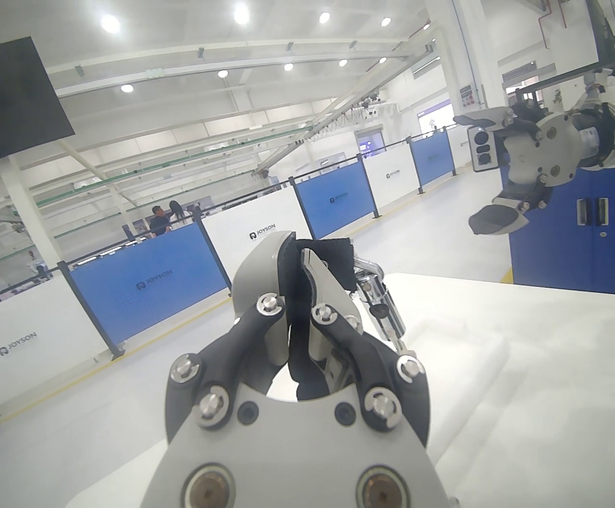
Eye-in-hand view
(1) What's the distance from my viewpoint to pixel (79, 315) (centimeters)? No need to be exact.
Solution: 235 centimeters.
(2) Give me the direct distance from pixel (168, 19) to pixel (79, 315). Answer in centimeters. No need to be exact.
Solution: 396 centimeters.
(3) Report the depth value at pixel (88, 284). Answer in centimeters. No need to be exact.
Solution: 237 centimeters.
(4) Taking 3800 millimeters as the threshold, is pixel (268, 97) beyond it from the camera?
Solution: Yes.
